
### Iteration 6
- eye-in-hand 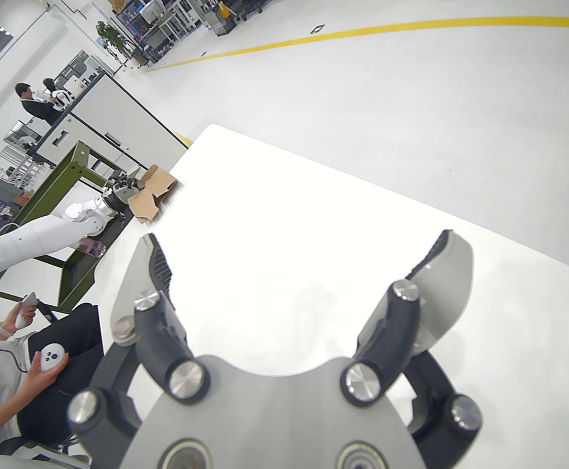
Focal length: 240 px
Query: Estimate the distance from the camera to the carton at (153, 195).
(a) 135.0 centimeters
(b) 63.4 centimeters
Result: (b)
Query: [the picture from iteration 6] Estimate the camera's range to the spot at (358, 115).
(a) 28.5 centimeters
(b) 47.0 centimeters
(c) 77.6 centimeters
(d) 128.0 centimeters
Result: (d)
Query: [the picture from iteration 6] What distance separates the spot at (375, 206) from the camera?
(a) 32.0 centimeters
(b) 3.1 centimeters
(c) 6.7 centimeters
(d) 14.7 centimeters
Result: (a)

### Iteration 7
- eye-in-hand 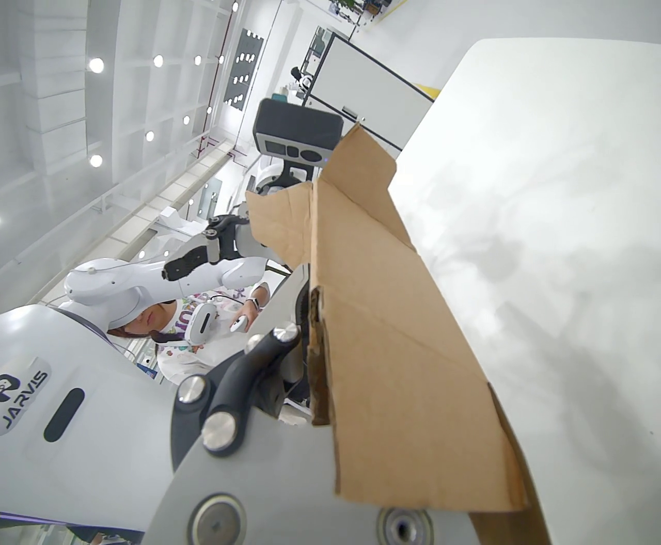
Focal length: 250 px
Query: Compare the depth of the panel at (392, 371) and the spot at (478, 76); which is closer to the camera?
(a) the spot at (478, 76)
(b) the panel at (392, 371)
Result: (b)
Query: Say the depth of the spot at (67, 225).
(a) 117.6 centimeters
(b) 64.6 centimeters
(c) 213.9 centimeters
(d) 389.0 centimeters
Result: (d)
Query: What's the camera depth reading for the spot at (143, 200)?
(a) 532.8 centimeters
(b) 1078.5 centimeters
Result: (a)

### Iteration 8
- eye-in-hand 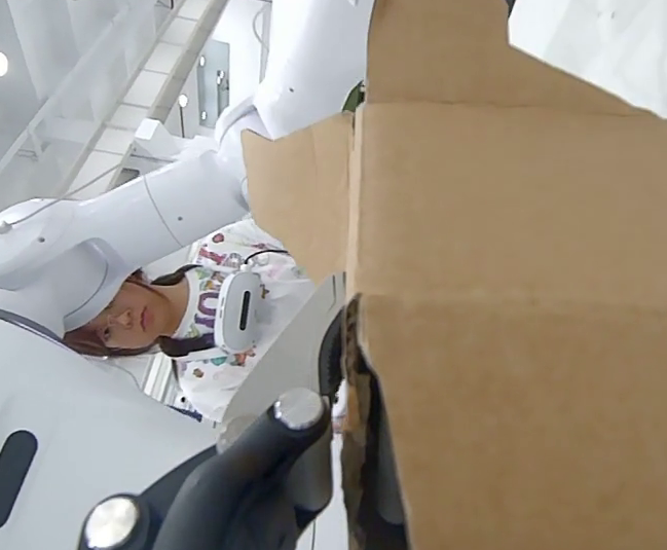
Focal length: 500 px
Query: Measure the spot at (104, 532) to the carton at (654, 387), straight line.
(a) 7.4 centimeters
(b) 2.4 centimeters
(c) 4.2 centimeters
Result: (a)
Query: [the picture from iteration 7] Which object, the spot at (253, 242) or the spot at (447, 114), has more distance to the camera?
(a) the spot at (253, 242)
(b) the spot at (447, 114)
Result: (b)
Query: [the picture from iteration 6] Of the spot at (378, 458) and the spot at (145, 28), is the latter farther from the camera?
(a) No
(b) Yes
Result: (b)
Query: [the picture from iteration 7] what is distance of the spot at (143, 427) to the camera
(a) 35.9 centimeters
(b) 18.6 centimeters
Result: (a)
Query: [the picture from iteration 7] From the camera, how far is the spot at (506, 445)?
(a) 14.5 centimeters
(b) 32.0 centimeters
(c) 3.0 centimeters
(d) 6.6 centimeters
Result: (d)
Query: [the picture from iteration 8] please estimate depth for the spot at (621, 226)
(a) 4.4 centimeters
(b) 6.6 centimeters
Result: (b)
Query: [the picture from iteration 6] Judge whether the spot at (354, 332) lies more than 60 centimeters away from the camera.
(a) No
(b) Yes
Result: (a)
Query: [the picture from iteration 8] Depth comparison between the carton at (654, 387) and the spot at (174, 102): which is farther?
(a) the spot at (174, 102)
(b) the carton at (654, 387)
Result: (a)
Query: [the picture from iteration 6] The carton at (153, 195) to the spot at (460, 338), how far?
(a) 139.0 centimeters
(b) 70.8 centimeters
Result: (b)
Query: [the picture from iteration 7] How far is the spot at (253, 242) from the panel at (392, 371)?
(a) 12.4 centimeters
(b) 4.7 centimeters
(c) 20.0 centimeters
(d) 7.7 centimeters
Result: (c)
